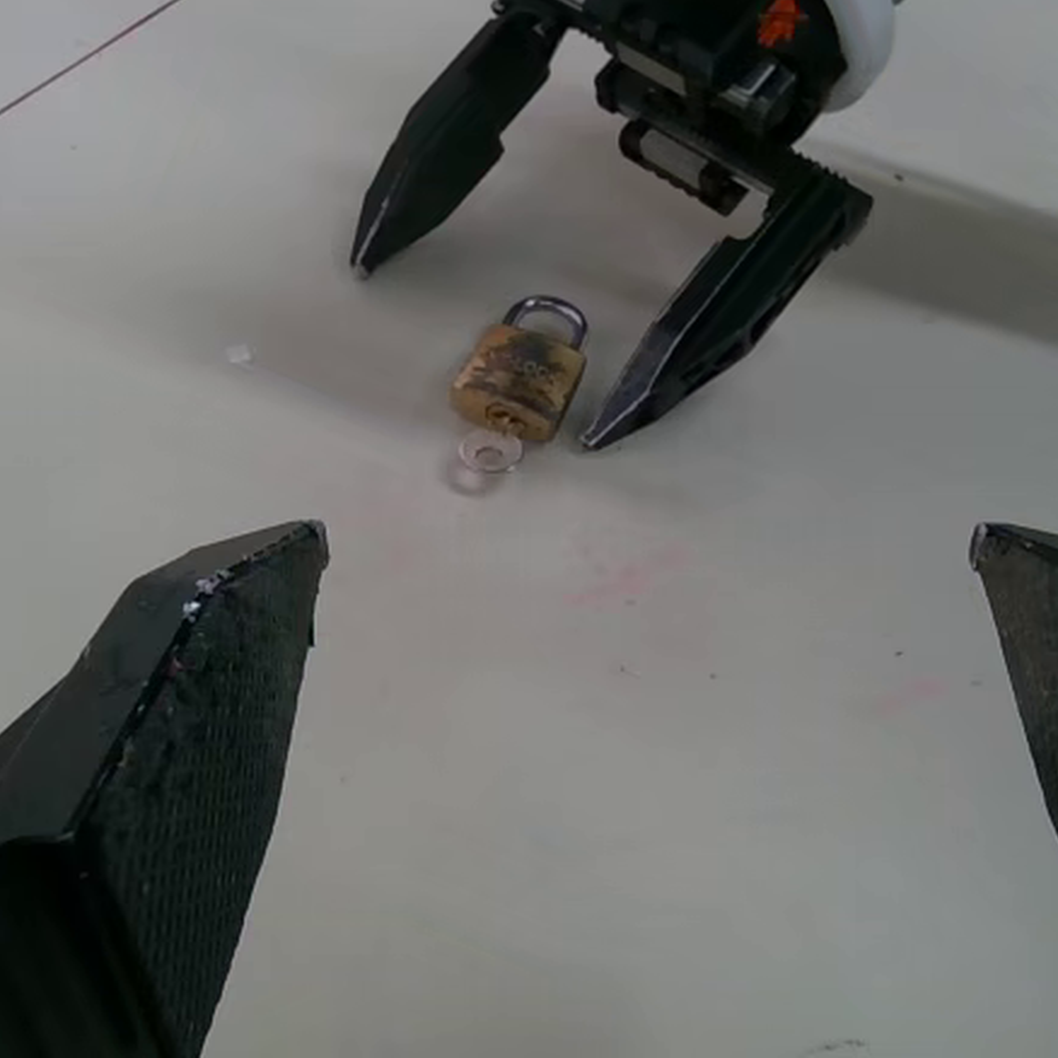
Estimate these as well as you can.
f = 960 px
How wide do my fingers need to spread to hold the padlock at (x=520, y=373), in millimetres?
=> 23 millimetres
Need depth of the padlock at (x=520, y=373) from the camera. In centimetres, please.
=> 20 centimetres
